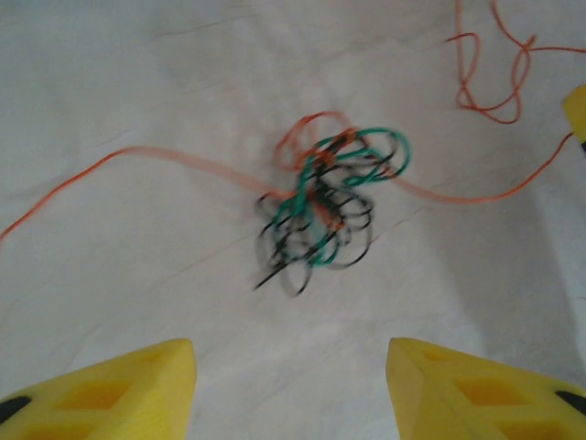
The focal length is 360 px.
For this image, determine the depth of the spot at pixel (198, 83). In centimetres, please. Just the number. 20.1
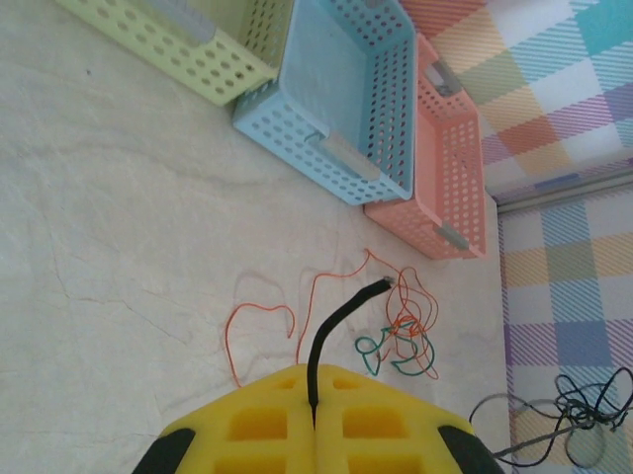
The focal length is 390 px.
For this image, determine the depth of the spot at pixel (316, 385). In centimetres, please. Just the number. 7.7
